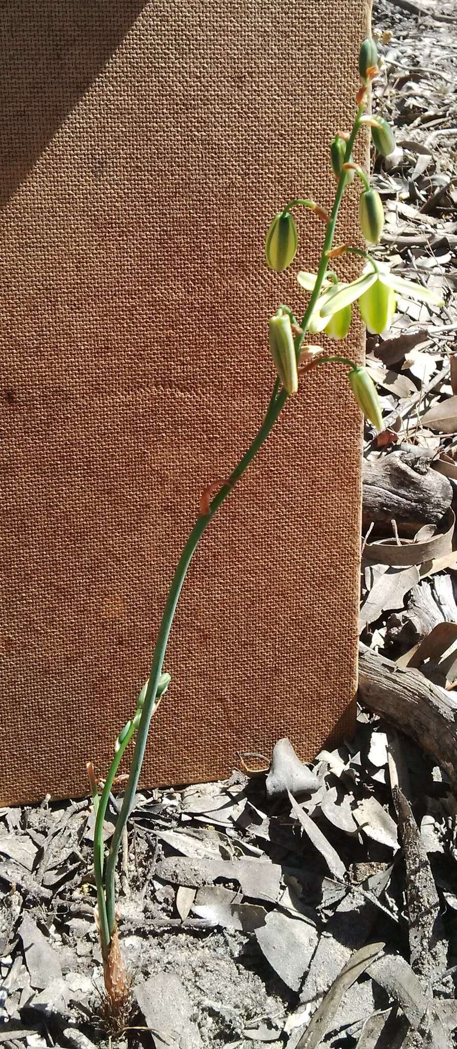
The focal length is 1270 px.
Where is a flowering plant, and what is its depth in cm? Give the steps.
Location: (286, 385)
Edges: (110, 1009), (374, 47)
Apparent size = √((374 − 110)² + (1009 − 47)²) = 998 px
Real size ≈ 29.8 cm
Distance from the camera = focal length × real size / apparent size = 1270 × 29.8 / 998 = 37.9 cm
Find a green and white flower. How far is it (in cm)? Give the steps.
Location: (367, 295)
Edges: (301, 287), (439, 295)
Apparent size = √((439 − 301)² + (295 − 287)²) = 138 px
Real size ≈ 4.0 cm
Distance from the camera = focal length × real size / apparent size = 1270 × 4.0 / 138 = 36.8 cm
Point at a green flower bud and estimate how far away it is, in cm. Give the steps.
Location: (283, 352)
Edges: (277, 314), (291, 394)
Apparent size = √((291 − 277)² + (394 − 314)²) = 81 px
Real size ≈ 2.3 cm
Distance from the camera = focal length × real size / apparent size = 1270 × 2.3 / 81 = 36.1 cm
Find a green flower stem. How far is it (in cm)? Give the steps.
Location: (187, 559)
Edges: (105, 930), (356, 119)
Apparent size = √((356 − 105)² + (930 − 119)²) = 849 px
Real size ≈ 28.2 cm
Distance from the camera = focal length × real size / apparent size = 1270 × 28.2 / 849 = 42.2 cm
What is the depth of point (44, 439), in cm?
54.8
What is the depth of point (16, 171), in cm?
50.7
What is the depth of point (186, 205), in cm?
52.7
